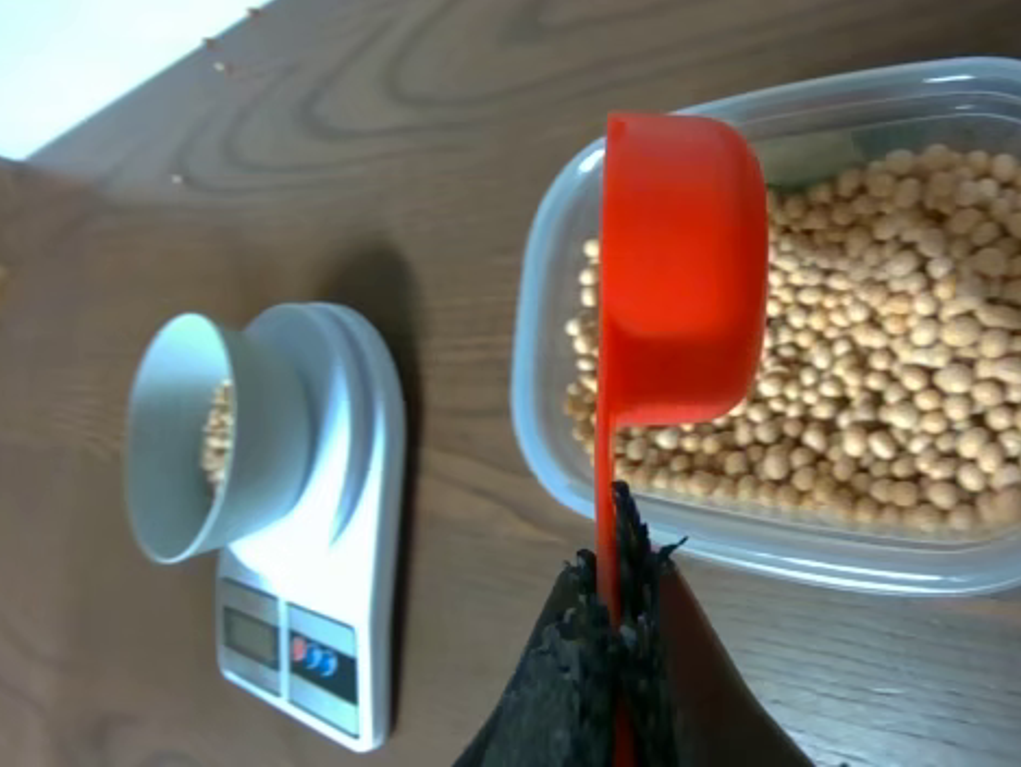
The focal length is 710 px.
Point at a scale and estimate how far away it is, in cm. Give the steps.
Position in the image: (305, 574)
Opposite edges: (299, 719), (322, 303)
Apparent size = √((322 - 299)² + (719 - 303)²) = 417 px
Real size ≈ 22.0 cm
Distance from the camera = focal length · real size / apparent size = 710 · 22.0 / 417 = 37.5 cm
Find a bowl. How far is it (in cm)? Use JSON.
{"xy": [817, 125], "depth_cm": 17.8}
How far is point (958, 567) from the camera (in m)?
0.145
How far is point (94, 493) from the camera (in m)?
0.618
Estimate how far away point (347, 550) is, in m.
0.346
